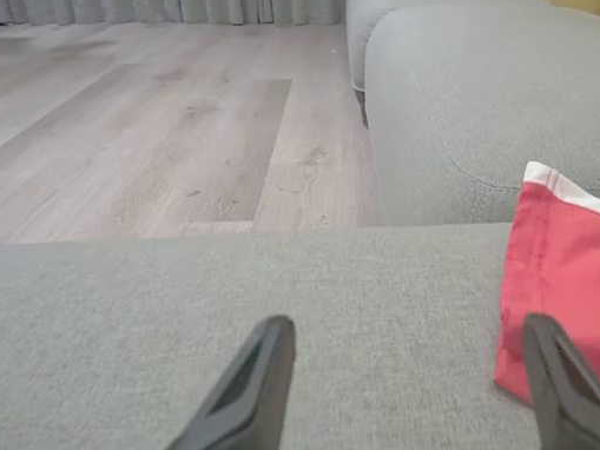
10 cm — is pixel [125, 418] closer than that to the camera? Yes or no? no
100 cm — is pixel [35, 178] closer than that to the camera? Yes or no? no
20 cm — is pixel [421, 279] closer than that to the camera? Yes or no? no
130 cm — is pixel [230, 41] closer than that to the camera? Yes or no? no
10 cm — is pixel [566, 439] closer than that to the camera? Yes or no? yes
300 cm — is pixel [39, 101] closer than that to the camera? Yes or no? yes
